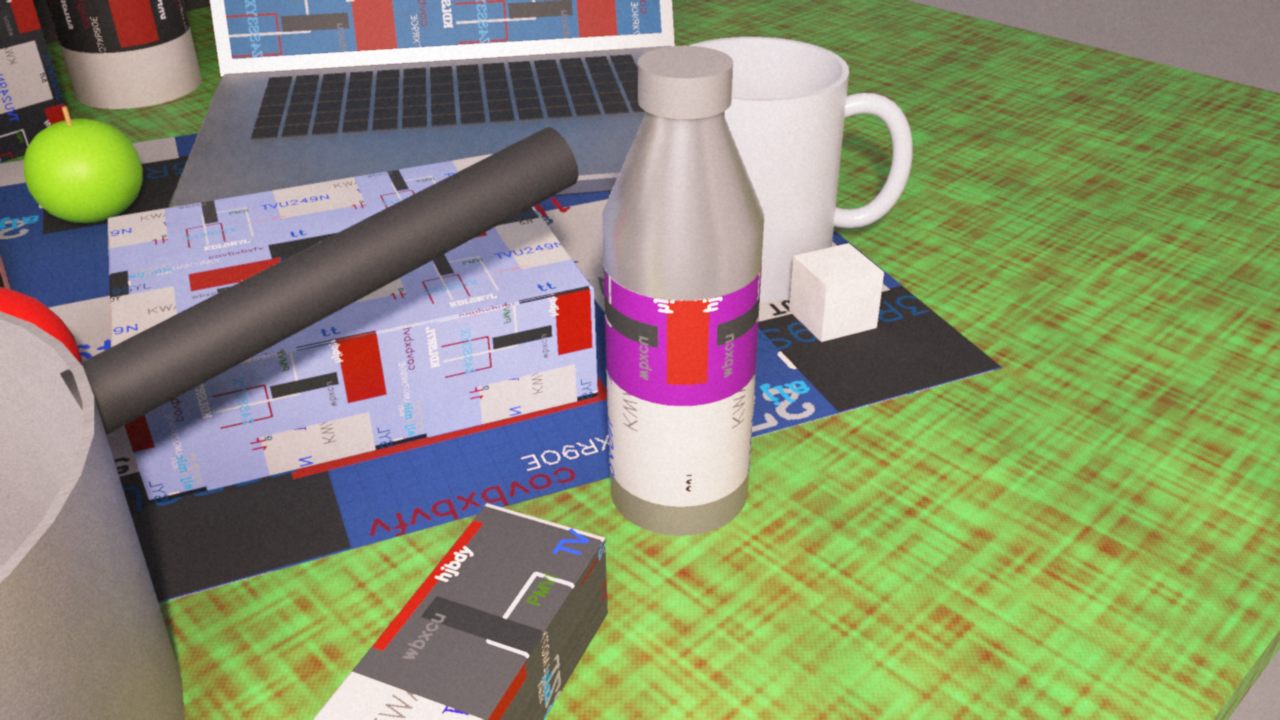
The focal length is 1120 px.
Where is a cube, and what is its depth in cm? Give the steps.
Pixel: (835, 292)
Edge pixels: (790, 302), (881, 282)
Size in the image = √((881 − 790)² + (302 − 282)²) = 93 px
True size ≈ 4.5 cm
Depth = focal length × true size ÷ size in the image = 1120 × 4.5 ÷ 93 = 54.2 cm
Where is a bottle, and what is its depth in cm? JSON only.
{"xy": [682, 302], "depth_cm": 37.0}
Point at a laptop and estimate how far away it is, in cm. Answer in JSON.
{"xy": [416, 87], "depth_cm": 78.7}
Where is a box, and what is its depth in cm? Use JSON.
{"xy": [362, 359], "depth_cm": 44.6}
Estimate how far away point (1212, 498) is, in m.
0.444
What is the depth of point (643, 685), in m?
0.370
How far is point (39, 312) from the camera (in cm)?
45.3
